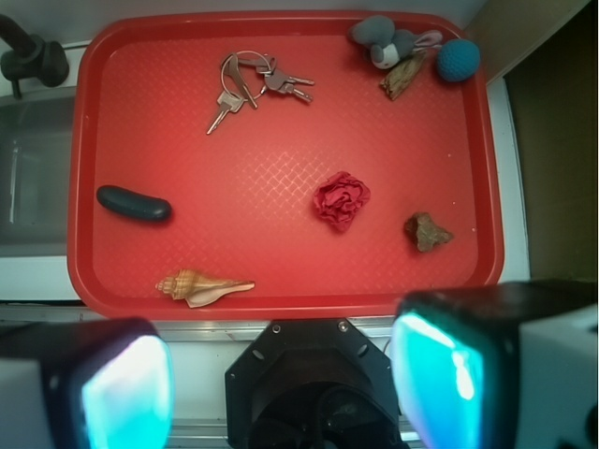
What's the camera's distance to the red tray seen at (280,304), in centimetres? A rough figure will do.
That's 28 centimetres.

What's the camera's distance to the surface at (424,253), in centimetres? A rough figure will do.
That's 29 centimetres.

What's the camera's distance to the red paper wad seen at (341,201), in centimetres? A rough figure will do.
That's 27 centimetres.

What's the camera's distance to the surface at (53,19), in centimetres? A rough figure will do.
That's 28 centimetres.

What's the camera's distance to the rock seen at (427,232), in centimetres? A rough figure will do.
That's 27 centimetres.

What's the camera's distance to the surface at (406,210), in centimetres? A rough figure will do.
That's 30 centimetres.

